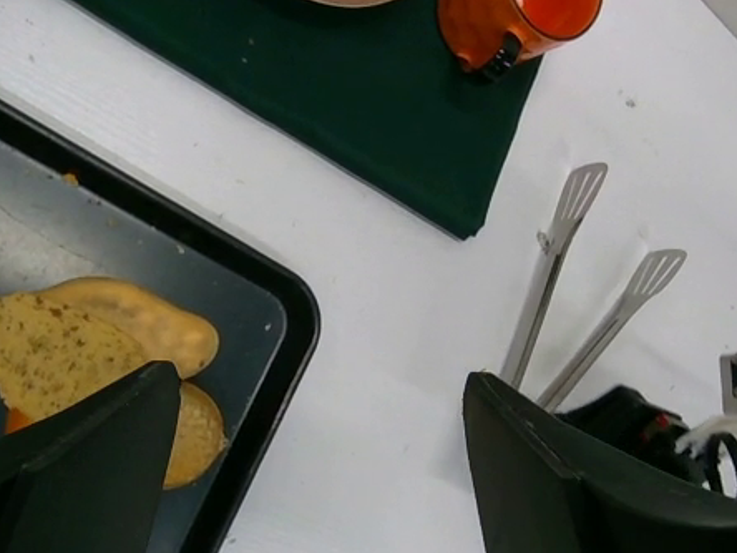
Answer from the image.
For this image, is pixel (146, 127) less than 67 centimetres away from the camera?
Yes
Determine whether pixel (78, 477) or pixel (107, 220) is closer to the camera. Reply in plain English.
Looking at pixel (78, 477) and pixel (107, 220), what sits nearer the lens is pixel (78, 477).
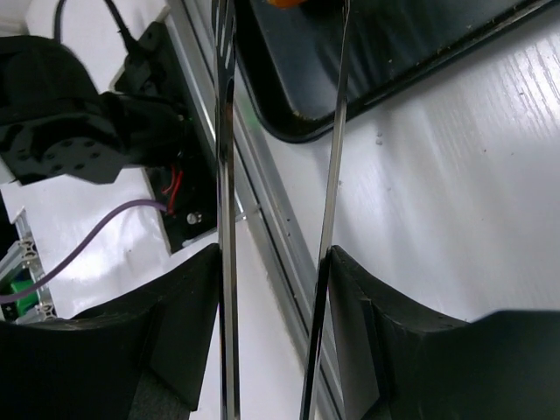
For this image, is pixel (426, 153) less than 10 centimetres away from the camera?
No
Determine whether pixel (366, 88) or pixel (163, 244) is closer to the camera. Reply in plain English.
Looking at pixel (366, 88) and pixel (163, 244), what sits nearer the lens is pixel (366, 88).
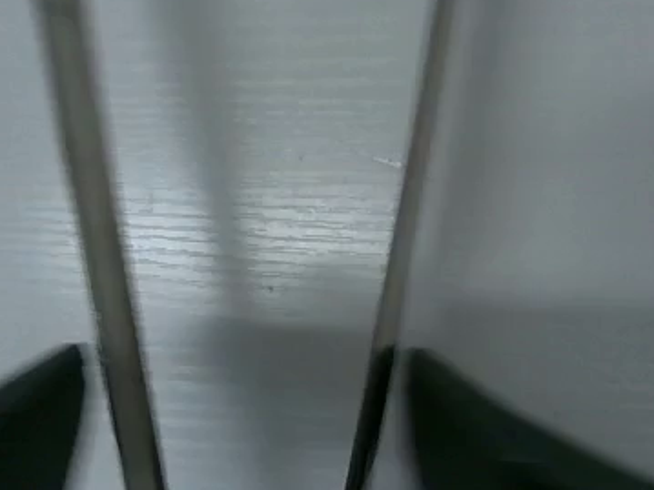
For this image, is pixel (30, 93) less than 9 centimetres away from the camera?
No
